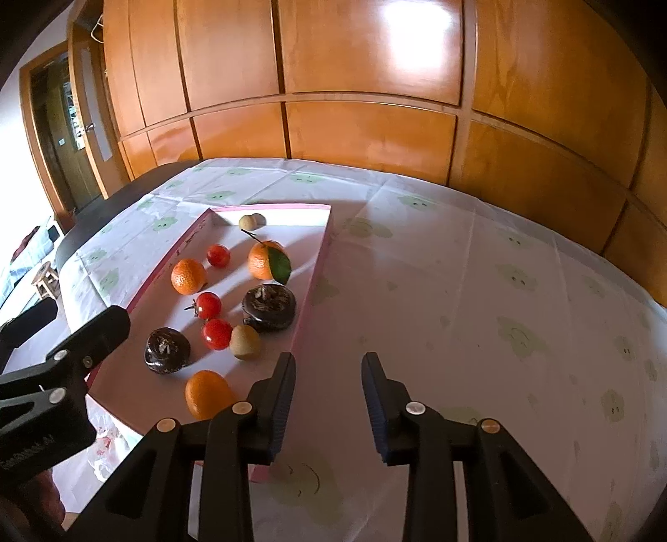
What depth would a depth sensor at the camera report for the surface at (x=324, y=169), in centimetres? Return JSON. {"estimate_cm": 47.8}
Tell me the distance from the viewpoint to the surface at (x=420, y=89). [centimetres] Return JSON. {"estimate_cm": 32.5}
How distant is the surface at (x=324, y=169) from the surface at (x=420, y=89), in centimetres? Return JSON. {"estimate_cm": 25.2}
Estimate how far from the lens the surface at (x=296, y=255) is. [centimetres] Return JSON. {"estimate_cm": 29.0}
is the surface at (x=533, y=213) further away than 20 centimetres from cam
Return JSON. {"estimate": true}
Is it more than 100 centimetres from the camera to the surface at (x=348, y=187)? Return JSON. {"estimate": false}
From the camera, how far is the surface at (x=437, y=192), in centimetres? Return JSON. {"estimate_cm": 40.0}
Compute the depth of the surface at (x=472, y=157) in camera coordinates. [centimetres] Return JSON. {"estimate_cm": 36.7}
